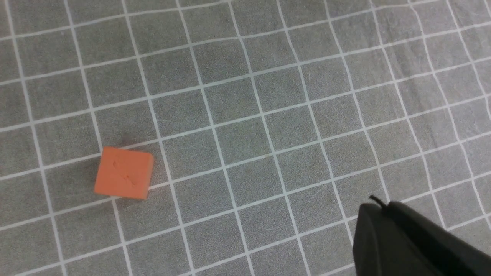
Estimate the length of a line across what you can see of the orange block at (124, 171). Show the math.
True span ≈ 3.6 cm
Endpoints: (120, 196), (128, 150)
Apparent span = √((128 - 120)² + (196 - 150)²) = 47 px
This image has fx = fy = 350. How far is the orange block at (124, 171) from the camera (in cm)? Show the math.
Distance from the camera = focal length · true span / apparent span = 350 · 3.6 / 47 = 26.8 cm
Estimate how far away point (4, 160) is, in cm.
28.3
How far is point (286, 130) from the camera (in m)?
0.333
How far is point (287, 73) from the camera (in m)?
0.341
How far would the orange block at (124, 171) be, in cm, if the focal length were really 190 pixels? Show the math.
Distance from the camera = focal length · true span / apparent span = 190 · 3.6 / 47 = 14.6 cm
